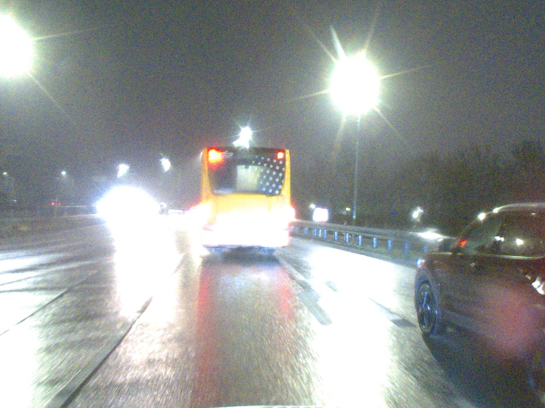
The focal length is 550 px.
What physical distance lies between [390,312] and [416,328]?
1020 millimetres

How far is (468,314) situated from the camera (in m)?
5.84

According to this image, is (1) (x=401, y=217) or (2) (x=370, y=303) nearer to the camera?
(2) (x=370, y=303)

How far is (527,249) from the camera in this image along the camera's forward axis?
486cm

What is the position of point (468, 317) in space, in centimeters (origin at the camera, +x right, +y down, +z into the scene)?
(205, 113, 580)

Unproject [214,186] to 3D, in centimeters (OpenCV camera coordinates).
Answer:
(-156, -44, 1488)

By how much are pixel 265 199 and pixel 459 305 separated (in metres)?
9.22

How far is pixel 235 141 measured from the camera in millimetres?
14887

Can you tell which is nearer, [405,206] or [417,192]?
[405,206]

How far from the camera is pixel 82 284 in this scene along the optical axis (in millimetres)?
10519

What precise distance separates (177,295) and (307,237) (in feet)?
54.7

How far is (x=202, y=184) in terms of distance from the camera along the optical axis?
1490 centimetres

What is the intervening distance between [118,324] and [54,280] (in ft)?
15.5

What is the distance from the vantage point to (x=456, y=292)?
19.8ft

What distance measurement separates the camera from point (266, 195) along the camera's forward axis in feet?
49.3

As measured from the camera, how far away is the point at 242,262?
14.8 meters

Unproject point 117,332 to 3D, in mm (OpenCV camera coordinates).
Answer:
(-1852, 1464, 6661)

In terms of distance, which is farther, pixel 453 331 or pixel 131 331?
pixel 131 331

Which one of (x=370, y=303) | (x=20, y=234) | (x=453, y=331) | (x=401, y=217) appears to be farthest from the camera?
(x=401, y=217)

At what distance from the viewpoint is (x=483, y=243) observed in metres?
5.71

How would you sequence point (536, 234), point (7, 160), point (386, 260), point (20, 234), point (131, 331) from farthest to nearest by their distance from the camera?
point (7, 160) > point (20, 234) > point (386, 260) > point (131, 331) > point (536, 234)

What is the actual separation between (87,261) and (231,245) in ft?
12.4

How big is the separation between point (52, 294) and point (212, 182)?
6.23 meters
